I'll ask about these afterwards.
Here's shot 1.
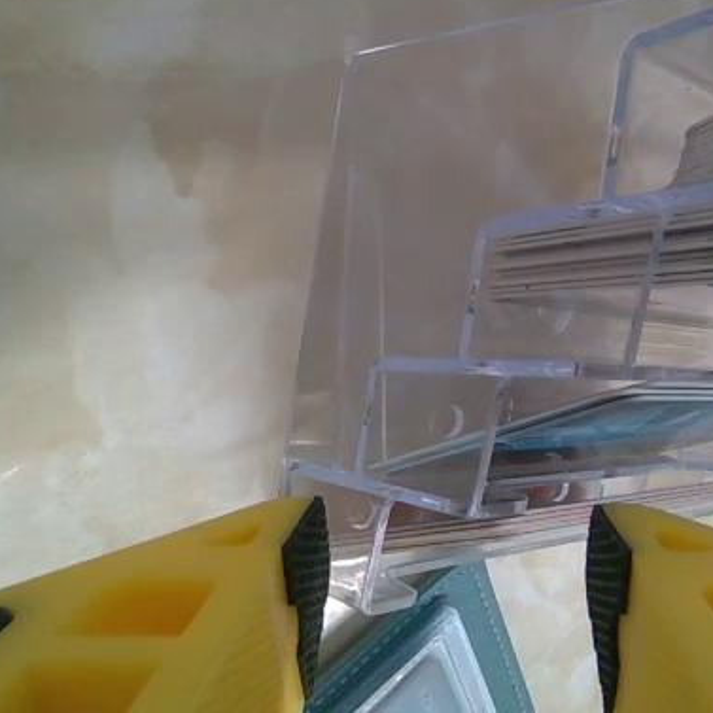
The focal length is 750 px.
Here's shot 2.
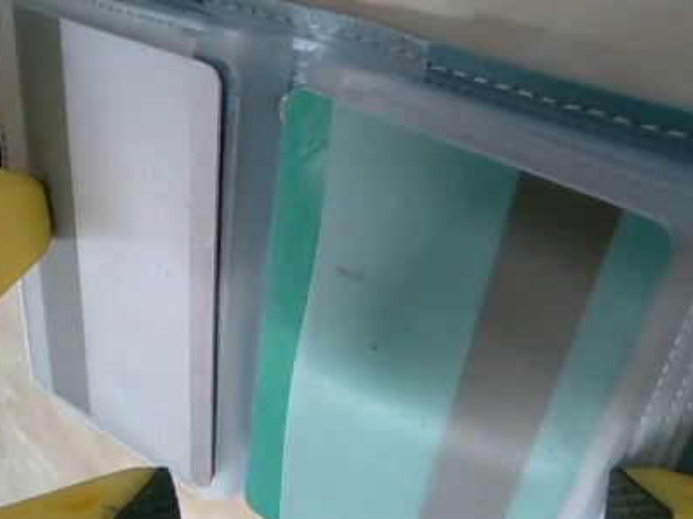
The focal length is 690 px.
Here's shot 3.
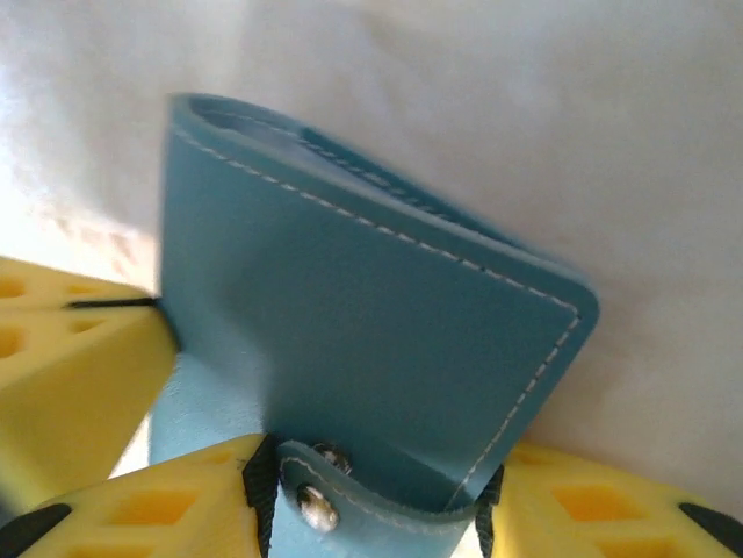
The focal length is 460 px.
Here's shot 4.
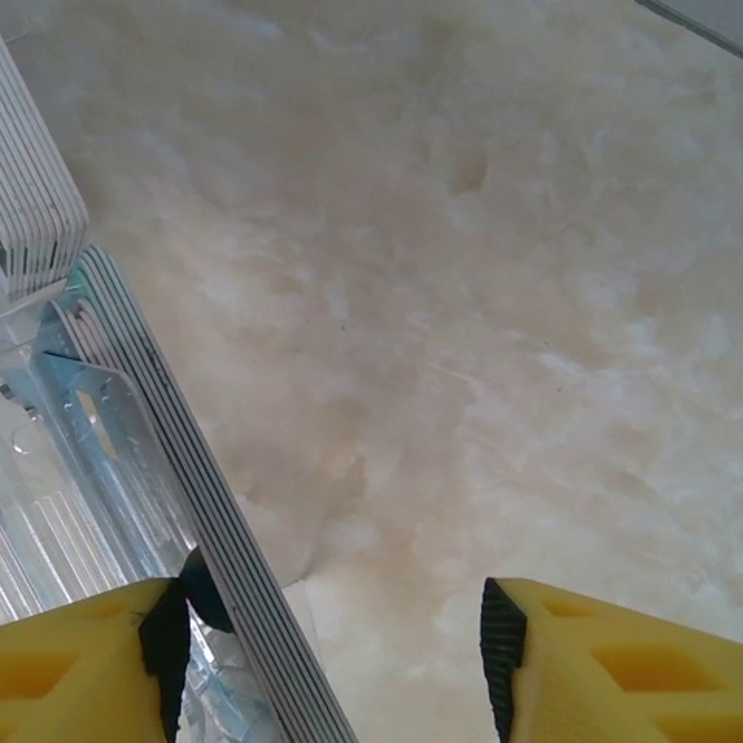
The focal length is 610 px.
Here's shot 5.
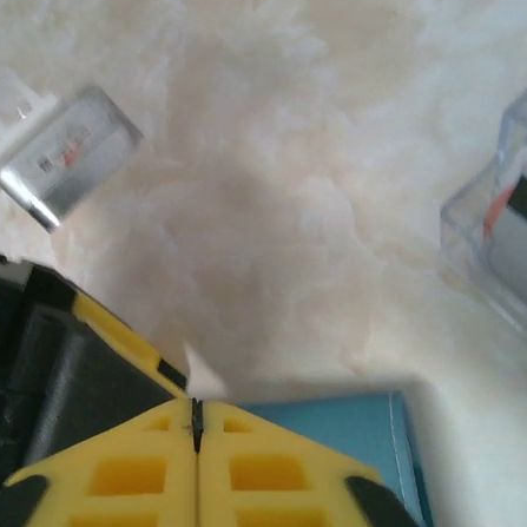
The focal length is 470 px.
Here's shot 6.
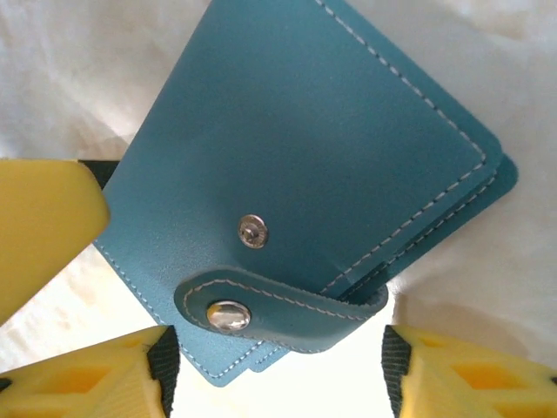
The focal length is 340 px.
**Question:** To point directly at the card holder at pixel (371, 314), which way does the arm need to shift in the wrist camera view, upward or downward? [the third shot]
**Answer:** up

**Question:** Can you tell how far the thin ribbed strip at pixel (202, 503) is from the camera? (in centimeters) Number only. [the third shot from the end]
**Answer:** 8.8

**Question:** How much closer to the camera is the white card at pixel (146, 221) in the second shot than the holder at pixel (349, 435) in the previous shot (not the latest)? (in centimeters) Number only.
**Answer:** 2.7

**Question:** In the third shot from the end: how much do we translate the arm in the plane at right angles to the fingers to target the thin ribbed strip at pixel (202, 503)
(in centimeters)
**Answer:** left 2.0, up 1.8

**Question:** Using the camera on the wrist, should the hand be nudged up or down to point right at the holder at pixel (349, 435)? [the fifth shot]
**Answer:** down

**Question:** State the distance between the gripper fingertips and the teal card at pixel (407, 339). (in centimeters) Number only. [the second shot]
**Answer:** 2.2

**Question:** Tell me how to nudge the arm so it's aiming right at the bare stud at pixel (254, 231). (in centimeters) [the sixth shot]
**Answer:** left 0.7, up 2.9

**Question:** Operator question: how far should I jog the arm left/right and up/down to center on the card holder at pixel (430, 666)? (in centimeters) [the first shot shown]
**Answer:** left 0.6, down 7.6

